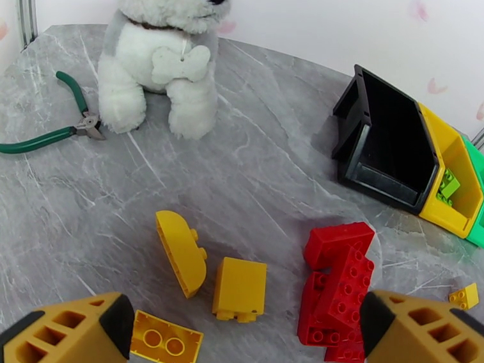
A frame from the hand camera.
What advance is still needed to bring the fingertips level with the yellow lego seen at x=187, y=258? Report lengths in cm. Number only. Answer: 7.3
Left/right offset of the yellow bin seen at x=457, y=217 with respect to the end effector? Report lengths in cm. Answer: right 28.5
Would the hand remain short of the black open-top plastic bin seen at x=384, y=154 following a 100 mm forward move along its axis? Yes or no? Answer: Yes.
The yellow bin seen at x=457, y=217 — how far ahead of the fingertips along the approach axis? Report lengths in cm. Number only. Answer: 15.9
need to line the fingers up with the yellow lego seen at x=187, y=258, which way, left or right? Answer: left
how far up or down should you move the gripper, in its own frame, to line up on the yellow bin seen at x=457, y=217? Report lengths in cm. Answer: down 9.0
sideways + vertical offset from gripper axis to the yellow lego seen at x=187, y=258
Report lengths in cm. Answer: left 4.3 and down 4.6
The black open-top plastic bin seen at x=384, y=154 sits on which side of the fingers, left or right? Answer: right
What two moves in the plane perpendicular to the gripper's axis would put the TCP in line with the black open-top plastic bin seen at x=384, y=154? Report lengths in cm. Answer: right 20.0 and down 4.9
